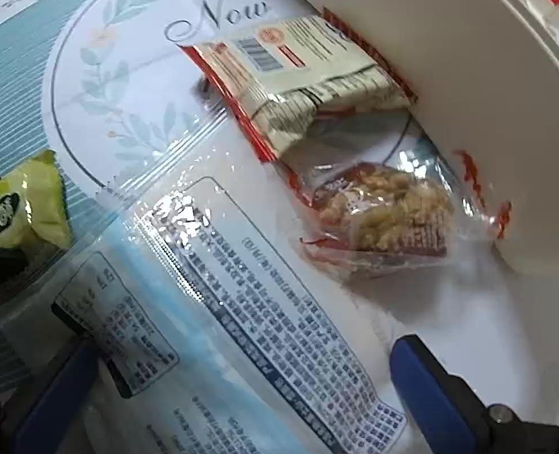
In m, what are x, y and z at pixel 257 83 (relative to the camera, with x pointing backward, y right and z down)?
(-0.122, -0.007, -0.053)

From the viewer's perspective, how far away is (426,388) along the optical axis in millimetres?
90

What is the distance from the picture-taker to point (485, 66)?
8.5 centimetres

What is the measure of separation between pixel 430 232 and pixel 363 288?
33 mm

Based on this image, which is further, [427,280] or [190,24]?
[190,24]

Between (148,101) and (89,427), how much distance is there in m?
0.14

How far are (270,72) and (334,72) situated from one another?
0.03m

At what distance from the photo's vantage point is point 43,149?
135mm

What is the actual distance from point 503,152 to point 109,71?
0.577 feet

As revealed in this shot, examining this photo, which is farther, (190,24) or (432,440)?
(190,24)

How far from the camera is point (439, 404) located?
0.08 meters

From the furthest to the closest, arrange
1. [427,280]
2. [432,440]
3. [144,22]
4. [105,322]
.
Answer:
[144,22]
[427,280]
[105,322]
[432,440]

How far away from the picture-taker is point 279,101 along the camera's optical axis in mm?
118

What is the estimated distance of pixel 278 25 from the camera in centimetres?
13.8

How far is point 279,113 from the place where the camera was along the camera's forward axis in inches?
4.64

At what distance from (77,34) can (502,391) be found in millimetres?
293

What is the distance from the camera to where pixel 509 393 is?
130mm

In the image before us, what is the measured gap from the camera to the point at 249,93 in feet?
0.40

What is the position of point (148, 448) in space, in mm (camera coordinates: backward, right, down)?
(-100, -46, 80)

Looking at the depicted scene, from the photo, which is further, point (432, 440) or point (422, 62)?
point (422, 62)

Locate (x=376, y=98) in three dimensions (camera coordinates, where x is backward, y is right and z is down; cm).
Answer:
(-12.8, 3.9, -5.1)

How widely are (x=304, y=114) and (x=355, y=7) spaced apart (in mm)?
57

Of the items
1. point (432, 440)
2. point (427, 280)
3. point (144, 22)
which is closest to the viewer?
point (432, 440)
